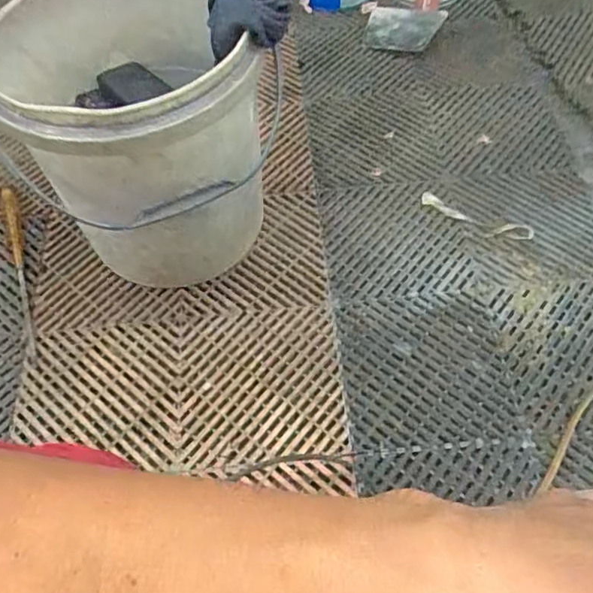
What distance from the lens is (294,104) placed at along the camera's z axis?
35.55 inches

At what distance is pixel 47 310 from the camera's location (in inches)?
29.62

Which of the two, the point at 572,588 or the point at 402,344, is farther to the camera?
the point at 402,344

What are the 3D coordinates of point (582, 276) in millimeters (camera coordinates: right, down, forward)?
(381, -27, 751)

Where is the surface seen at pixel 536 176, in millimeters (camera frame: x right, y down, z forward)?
(361, -180, 845)

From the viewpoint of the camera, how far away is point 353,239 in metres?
0.79

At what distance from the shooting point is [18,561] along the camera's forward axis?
195 mm

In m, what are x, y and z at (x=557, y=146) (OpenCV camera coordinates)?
(0.405, -0.234, 0.872)

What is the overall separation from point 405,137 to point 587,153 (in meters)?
0.28

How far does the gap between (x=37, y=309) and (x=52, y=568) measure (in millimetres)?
622

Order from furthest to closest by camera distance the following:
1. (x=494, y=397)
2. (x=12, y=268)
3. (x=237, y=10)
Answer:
(x=12, y=268)
(x=494, y=397)
(x=237, y=10)

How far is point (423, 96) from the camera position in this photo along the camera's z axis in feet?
3.00

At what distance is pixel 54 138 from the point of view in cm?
50.7

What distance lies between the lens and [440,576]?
0.18m

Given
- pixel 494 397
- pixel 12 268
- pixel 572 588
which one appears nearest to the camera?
pixel 572 588

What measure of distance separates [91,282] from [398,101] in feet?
1.82

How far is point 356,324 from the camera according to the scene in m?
0.73

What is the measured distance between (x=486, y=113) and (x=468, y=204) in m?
0.19

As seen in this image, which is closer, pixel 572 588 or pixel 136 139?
pixel 572 588

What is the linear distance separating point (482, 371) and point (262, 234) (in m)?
0.34

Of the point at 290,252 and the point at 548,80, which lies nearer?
the point at 290,252

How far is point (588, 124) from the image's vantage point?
895mm

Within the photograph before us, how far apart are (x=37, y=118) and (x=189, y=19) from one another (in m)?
0.24
